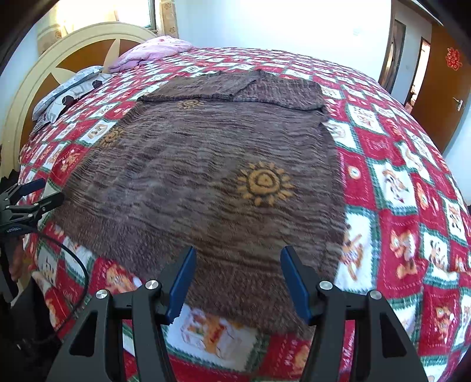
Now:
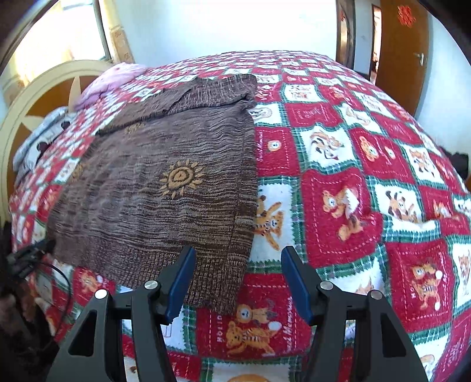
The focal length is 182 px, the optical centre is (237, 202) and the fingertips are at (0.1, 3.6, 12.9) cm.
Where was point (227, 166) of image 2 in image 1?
[317, 184]
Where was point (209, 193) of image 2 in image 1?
[299, 210]
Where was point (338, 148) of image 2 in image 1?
[403, 191]
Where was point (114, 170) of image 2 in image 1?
[169, 148]
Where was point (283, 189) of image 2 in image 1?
[364, 222]
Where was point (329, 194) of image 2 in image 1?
[395, 234]
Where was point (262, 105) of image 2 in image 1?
[334, 121]
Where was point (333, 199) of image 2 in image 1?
[397, 239]
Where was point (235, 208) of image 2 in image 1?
[326, 233]
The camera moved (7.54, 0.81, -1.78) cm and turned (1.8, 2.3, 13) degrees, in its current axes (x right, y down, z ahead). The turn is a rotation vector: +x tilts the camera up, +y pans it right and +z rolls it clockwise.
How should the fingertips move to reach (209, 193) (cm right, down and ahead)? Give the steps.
Same point in image 1: (299, 210)
Lens distortion: small
Corrected for the turn = (299, 210) rotated by (-1.8, -2.3, -13) degrees = (292, 202)
Parallax in x = 292 − 209 = 83 px
Pixels from centre = 292 − 237 = 55 px
Depth = (focal length × move right − pixels from centre × move ahead) / parallax = (182 × 7.54 − 55 × (-1.78)) / 83 = (1372.28 − (-97.9)) / 83 = 1470.18 / 83 = 17.7 cm
Right of the camera = (x − centre x) × depth / focal length = (209 − 237) × 17.7 / 182 = -2.7 cm
Down from the camera = (y − centre y) × depth / focal length = (193 − 202) × 17.7 / 182 = -0.9 cm
From the fingertips = (right, down, depth) − fingertips = (-2.7, -0.9, 17.7) − (0.1, 3.6, 12.9) = (-2.8, -4.5, 4.8) cm
Between the fingers? no
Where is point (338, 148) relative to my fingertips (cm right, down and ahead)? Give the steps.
Same point in image 1: (403, 191)
Lens distortion: too large to triangulate
Depth by eye ≈ 17.8 cm
Right of the camera ≈ 11.7 cm
Down from the camera ≈ -6.1 cm
From the fingertips = (right, down, depth) − fingertips = (11.7, -6.1, 17.8) − (0.1, 3.6, 12.9) = (11.6, -9.7, 4.9) cm
Between the fingers? no
